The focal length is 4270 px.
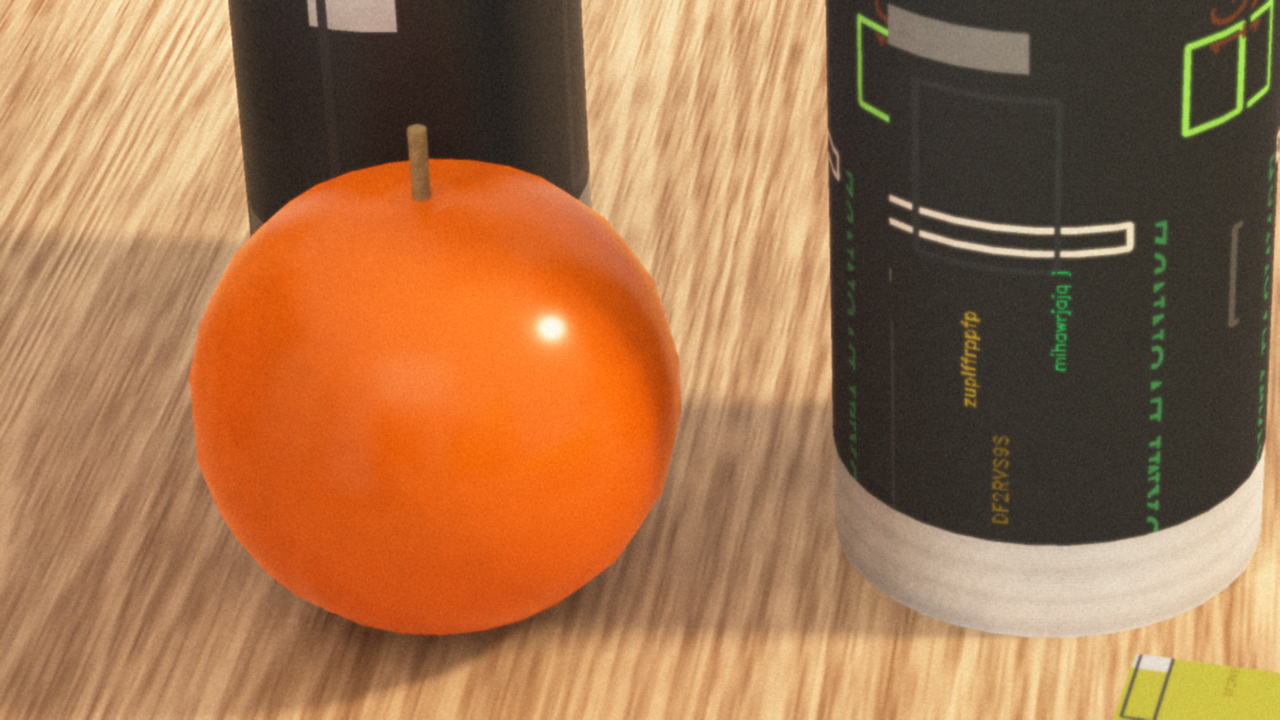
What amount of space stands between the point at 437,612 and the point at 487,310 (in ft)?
0.139

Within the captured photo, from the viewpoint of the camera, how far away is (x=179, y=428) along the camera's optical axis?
0.634 metres

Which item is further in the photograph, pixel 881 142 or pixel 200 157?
pixel 200 157

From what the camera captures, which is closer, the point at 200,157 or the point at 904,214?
the point at 904,214

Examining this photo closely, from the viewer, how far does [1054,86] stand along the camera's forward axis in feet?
1.757

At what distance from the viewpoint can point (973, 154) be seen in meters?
0.544

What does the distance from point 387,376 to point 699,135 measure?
17.0cm

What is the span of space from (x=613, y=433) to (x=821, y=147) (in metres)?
0.154

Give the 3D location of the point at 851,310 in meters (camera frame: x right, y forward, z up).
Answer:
(0.028, 0.573, 0.007)

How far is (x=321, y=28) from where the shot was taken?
1.976 feet

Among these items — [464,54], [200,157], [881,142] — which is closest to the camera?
[881,142]

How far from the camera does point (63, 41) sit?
74.6 centimetres

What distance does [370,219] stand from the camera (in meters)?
0.561

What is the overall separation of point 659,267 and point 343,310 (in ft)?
0.413

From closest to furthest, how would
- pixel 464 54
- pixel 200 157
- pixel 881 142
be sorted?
pixel 881 142, pixel 464 54, pixel 200 157

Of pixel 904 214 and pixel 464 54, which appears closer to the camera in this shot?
pixel 904 214

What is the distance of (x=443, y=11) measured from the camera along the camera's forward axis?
600mm

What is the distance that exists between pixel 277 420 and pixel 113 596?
56 mm

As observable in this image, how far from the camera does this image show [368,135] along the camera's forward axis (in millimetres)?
609

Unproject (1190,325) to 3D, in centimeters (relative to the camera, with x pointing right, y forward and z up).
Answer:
(7.2, 55.9, 0.5)

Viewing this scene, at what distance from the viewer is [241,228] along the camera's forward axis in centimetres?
68.6

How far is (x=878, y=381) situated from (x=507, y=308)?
0.054m

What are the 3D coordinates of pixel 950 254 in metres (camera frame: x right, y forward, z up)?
(0.040, 0.553, 0.014)
